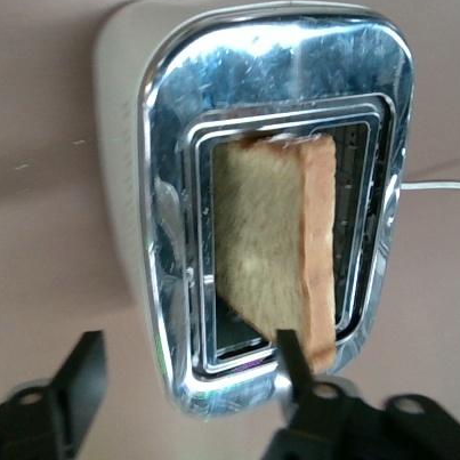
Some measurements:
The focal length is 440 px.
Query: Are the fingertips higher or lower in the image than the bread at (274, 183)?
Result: Lower
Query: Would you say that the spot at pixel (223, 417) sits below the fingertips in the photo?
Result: Yes
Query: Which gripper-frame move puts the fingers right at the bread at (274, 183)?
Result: Right 1.4 in, up 2.3 in, forward 1.3 in
